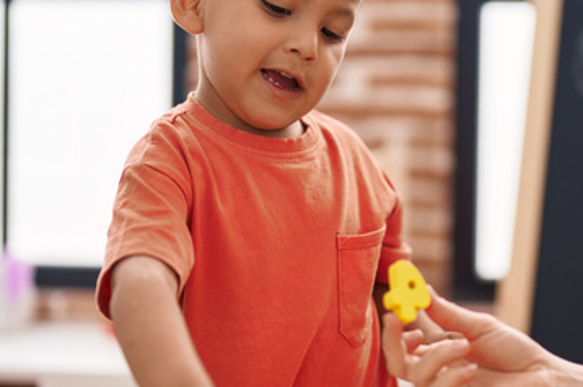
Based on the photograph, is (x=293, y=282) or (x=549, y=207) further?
(x=549, y=207)

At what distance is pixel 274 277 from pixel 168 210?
0.15m

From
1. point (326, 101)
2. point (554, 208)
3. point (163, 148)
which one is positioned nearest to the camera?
point (163, 148)

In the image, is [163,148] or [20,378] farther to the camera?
[20,378]

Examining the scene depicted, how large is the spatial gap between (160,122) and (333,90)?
1.41m

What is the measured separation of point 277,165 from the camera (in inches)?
40.6

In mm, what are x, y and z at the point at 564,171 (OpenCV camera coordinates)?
(495, -40, 1864)

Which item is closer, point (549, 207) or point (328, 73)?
point (328, 73)

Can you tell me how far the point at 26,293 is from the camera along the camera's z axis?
96.5 inches

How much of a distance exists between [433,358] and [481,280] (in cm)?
168

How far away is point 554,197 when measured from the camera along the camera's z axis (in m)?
1.87

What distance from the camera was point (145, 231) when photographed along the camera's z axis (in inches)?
33.4

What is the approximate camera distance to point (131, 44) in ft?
8.66

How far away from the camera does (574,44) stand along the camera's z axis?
1881 millimetres

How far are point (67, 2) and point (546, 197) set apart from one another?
4.49 ft

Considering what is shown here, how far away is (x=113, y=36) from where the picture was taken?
2646 mm

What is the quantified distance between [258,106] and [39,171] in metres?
1.80

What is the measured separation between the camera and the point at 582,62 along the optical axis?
1870 mm

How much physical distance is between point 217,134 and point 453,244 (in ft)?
5.05

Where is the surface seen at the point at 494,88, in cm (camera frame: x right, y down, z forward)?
(49, -25, 247)

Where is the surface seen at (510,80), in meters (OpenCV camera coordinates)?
(0.53, -0.27, 2.47)

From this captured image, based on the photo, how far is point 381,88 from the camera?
2.38m

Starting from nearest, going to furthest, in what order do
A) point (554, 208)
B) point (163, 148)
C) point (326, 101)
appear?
point (163, 148) → point (554, 208) → point (326, 101)
